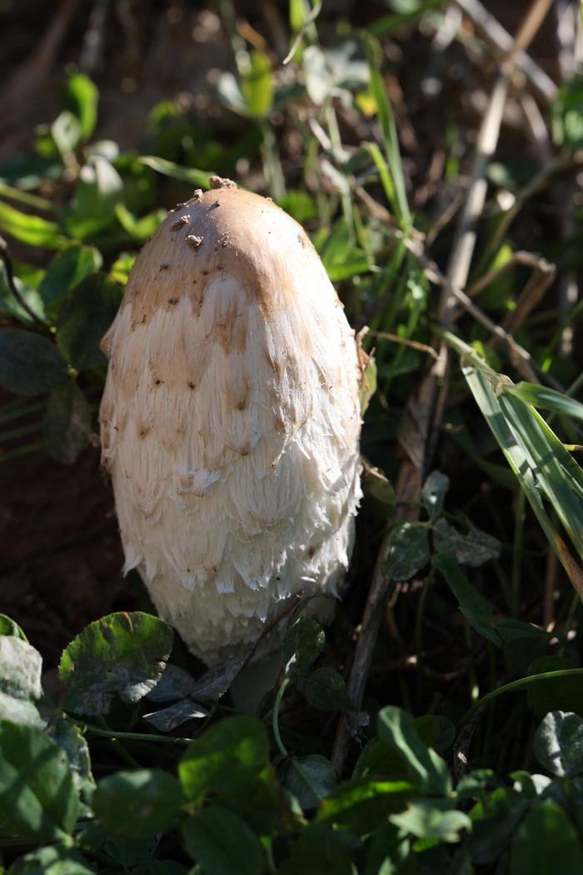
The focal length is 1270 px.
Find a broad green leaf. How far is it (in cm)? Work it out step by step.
Position in the image: (115, 661)
Endpoints: (64, 702), (166, 624)
Size in the image = sqrt((166 - 64)^2 + (702 - 624)^2) = 128 px
Actual size ≈ 2.3 cm
Distance = focal length * actual size / size in the image = 1270 * 2.3 / 128 = 22.8 cm
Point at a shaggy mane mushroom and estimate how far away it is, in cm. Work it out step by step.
Position in the image: (233, 421)
Endpoints: (226, 182), (236, 652)
Size in the image = sqrt((236 - 226)^2 + (652 - 182)^2) = 470 px
Actual size ≈ 8.9 cm
Distance = focal length * actual size / size in the image = 1270 * 8.9 / 470 = 24.0 cm
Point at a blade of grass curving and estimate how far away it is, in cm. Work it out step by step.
Position in the image: (387, 134)
Endpoints: (366, 34), (405, 227)
Size in the image = sqrt((405 - 366)^2 + (227 - 34)^2) = 197 px
Actual size ≈ 4.8 cm
Distance = focal length * actual size / size in the image = 1270 * 4.8 / 197 = 30.9 cm
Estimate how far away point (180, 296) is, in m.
0.234
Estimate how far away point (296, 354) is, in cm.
23.6
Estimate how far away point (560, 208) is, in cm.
36.5
